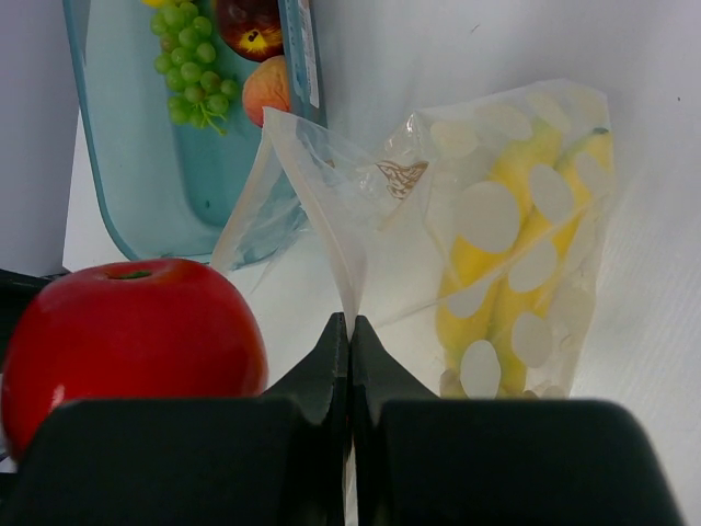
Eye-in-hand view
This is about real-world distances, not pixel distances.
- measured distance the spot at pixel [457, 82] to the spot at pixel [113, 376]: 320 mm.
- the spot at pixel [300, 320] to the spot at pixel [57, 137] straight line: 451 mm.
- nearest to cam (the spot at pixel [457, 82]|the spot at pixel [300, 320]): The spot at pixel [457, 82].
